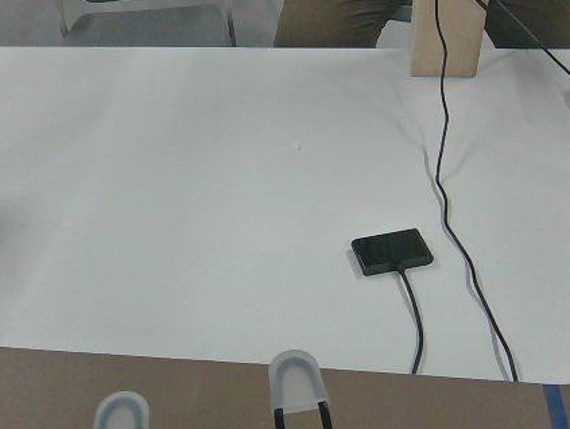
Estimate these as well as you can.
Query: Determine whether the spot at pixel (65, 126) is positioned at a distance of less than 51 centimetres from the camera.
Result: no
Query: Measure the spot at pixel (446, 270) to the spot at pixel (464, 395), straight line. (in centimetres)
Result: 24.7 centimetres or so.
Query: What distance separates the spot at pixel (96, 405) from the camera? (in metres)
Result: Roughly 0.407 metres.
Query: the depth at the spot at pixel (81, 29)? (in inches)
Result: Somewhere near 74.6 inches.
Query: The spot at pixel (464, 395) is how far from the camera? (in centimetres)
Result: About 39.9 centimetres.
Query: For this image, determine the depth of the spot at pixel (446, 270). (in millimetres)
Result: Around 633 millimetres.
